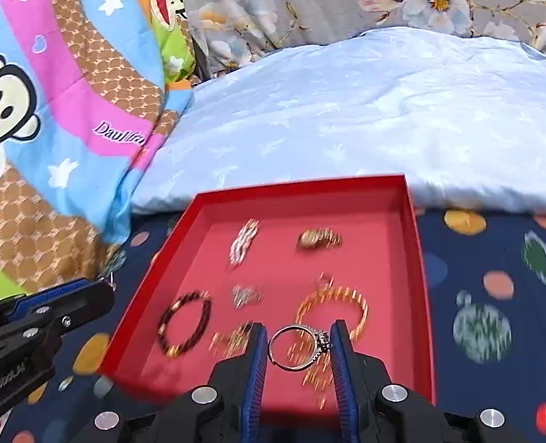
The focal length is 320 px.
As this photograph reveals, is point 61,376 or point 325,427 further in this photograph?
point 61,376

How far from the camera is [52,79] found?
471mm

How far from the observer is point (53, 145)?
464 mm

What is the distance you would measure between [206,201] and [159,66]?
49.5 cm

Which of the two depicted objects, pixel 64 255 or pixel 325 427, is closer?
pixel 325 427

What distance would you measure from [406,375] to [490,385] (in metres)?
0.064

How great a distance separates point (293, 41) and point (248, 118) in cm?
61.4

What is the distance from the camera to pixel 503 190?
283mm

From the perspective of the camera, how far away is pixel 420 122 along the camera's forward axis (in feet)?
1.415

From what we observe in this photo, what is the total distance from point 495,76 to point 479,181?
528 mm

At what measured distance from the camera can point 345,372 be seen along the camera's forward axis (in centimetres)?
8.5

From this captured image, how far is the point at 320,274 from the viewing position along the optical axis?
0.299 m

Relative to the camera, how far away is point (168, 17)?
79.3cm

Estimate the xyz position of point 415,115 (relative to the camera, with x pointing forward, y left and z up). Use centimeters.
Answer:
(45.3, -21.8, 17.0)

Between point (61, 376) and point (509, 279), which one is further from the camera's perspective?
point (61, 376)

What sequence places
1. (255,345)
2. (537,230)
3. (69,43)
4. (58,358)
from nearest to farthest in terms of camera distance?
(255,345), (537,230), (58,358), (69,43)

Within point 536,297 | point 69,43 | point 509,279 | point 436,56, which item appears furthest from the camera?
point 436,56

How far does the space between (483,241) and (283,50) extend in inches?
37.64

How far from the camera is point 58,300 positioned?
0.431ft

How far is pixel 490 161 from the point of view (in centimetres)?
32.2

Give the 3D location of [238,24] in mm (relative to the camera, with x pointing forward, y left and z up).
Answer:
(974, 131, 687)

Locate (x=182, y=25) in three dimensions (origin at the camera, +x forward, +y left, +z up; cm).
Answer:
(83.4, 28.3, 60.0)

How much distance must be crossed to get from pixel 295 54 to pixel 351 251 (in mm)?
833
